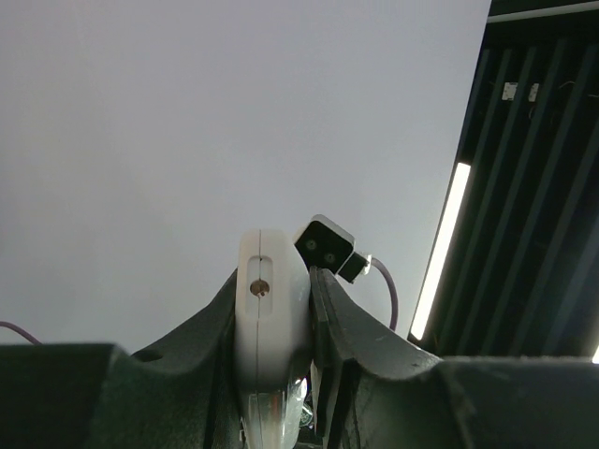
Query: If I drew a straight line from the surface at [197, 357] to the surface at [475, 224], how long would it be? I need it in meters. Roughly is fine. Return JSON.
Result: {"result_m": 2.53}
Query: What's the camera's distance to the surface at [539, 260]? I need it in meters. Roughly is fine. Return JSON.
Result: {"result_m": 2.05}
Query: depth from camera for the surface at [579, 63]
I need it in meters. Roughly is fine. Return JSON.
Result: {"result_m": 1.90}
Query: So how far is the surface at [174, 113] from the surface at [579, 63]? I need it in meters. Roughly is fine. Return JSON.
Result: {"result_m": 2.01}
